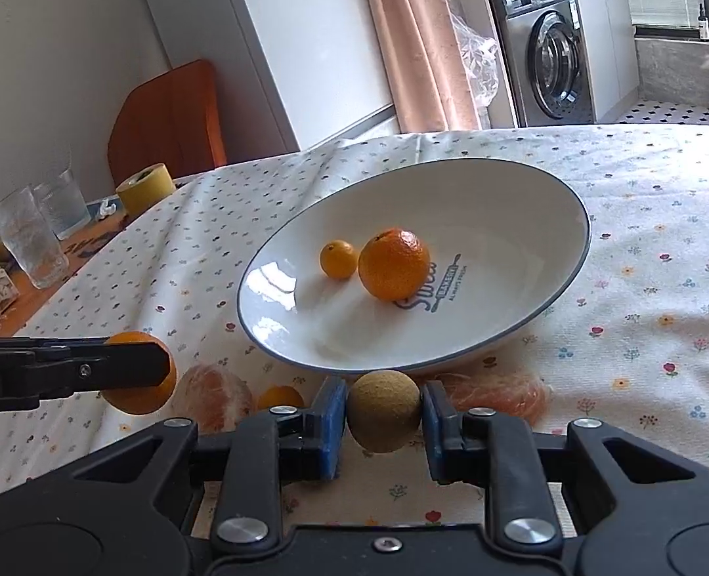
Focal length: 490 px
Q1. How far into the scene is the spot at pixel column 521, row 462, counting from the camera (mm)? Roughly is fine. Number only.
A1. 75

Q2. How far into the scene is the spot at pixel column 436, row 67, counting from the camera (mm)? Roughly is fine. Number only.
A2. 1222

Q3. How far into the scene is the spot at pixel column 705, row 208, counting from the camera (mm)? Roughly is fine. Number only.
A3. 260

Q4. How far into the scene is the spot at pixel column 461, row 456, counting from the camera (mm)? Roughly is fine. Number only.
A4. 93

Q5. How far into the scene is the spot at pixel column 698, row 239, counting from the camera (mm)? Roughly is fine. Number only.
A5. 241

